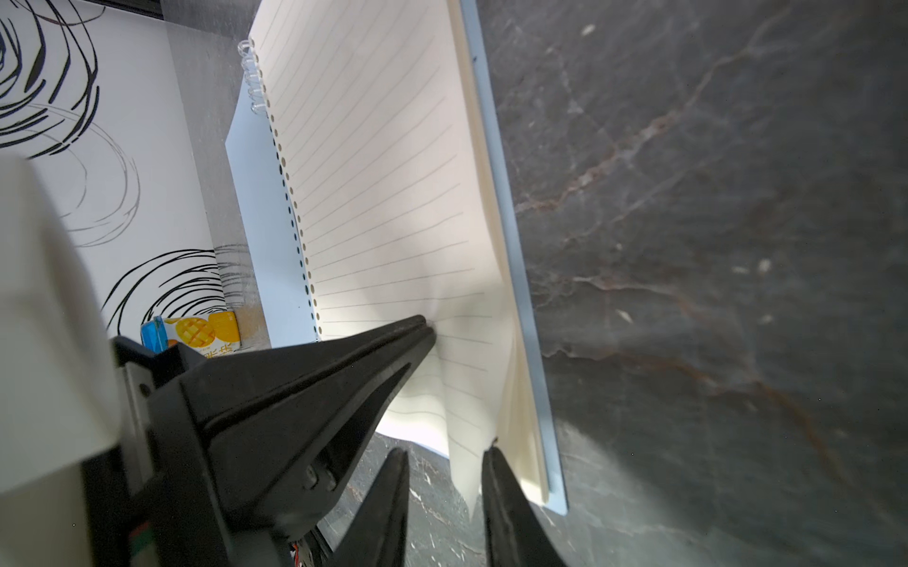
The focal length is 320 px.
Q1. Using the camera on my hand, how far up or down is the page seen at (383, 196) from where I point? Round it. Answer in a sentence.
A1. In the tool frame, the up-or-down offset from the tool line to the page seen at (383, 196) is 6 cm up.

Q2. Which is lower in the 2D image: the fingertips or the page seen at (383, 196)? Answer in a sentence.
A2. In the 2D image, the fingertips appear lower than the page seen at (383, 196).

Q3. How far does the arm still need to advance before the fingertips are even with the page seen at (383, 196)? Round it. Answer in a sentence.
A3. The approach depth from the fingertips to the page seen at (383, 196) is about 8 cm.

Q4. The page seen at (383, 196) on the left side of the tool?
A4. Yep.

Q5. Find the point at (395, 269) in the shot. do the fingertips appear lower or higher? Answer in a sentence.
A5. In the shot, the fingertips appear lower than the point at (395, 269).

